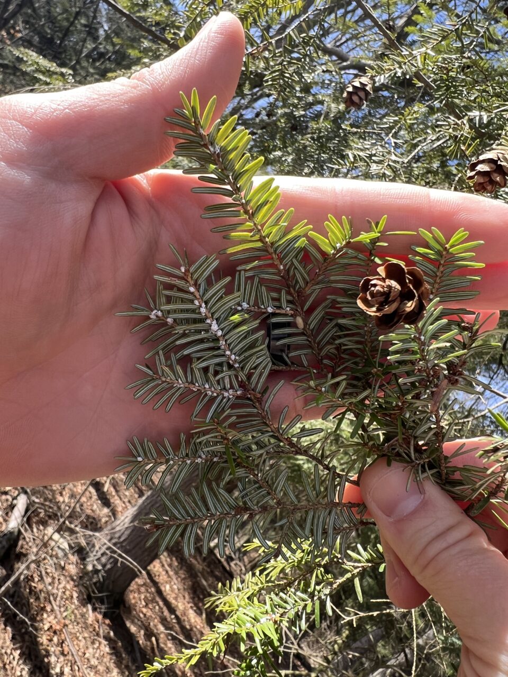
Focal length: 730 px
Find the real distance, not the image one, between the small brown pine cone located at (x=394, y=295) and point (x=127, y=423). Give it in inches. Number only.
4.3
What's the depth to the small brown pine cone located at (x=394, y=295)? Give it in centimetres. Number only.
18.0
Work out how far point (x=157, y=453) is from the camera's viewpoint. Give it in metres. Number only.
0.221
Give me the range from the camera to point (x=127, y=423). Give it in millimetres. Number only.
245
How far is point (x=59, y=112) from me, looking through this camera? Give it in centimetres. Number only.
21.7
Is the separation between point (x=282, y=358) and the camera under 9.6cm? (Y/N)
N
